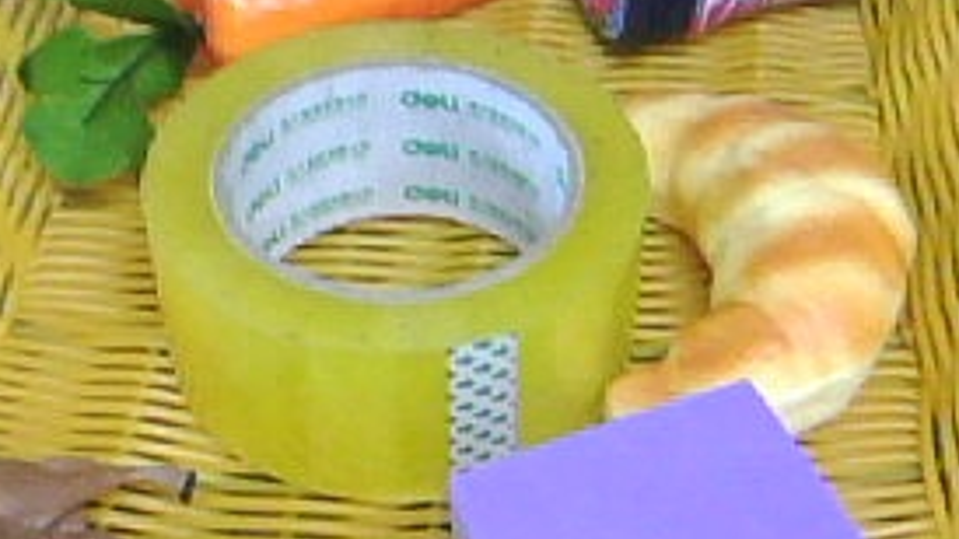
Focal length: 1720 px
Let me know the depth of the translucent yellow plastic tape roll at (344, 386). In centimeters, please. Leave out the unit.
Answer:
34.2
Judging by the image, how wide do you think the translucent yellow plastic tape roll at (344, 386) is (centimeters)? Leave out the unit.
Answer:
9.9
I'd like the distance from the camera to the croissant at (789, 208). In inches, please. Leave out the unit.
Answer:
14.9
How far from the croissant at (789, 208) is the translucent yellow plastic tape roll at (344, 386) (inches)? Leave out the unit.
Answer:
4.2
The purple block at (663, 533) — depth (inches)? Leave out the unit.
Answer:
11.2
